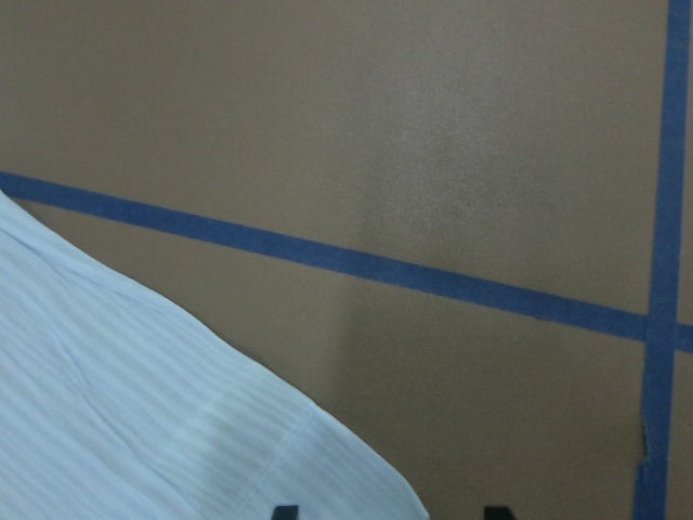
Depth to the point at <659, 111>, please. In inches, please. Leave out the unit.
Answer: 8.1
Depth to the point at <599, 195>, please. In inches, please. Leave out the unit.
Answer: 7.7
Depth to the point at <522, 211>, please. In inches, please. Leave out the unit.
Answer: 7.7
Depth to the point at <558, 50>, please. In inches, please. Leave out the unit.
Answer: 8.6
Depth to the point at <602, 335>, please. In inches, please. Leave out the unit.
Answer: 7.0
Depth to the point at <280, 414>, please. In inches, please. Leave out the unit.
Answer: 6.7
